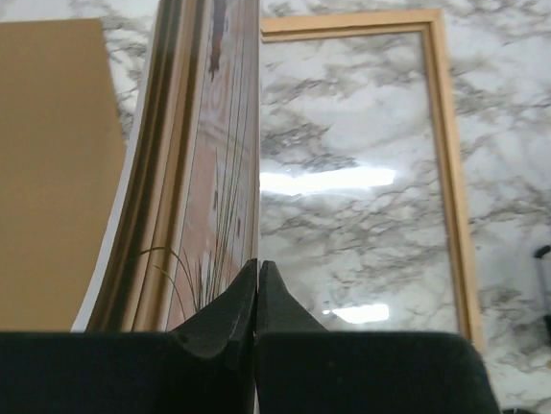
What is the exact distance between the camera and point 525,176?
1.695 ft

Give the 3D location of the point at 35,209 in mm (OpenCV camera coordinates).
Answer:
(-236, 3, 369)

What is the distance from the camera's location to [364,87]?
45.6cm

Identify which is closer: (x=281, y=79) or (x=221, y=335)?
(x=221, y=335)

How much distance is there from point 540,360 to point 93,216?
626mm

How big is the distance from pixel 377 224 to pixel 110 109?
327mm

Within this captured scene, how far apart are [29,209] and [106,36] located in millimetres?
190

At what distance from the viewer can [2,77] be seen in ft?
1.192

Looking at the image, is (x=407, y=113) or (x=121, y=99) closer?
(x=121, y=99)

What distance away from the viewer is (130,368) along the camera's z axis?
32 mm

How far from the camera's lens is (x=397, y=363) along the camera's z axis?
32 millimetres

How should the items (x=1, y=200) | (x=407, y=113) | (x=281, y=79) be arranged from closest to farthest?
1. (x=1, y=200)
2. (x=281, y=79)
3. (x=407, y=113)

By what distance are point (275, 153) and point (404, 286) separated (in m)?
0.234

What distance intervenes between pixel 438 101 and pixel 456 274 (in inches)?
8.77

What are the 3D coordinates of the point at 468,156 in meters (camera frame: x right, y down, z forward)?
(0.255, -0.067, 0.493)

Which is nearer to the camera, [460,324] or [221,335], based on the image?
[221,335]

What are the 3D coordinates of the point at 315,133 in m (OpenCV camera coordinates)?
(0.046, -0.086, 0.441)

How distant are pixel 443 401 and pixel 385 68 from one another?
48.5cm

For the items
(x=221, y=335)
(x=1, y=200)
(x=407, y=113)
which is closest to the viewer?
(x=221, y=335)

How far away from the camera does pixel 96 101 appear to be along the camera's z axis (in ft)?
1.259

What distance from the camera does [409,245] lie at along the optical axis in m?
0.474

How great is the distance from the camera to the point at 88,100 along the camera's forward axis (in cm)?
38.2

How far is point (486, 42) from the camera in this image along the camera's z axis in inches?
19.59
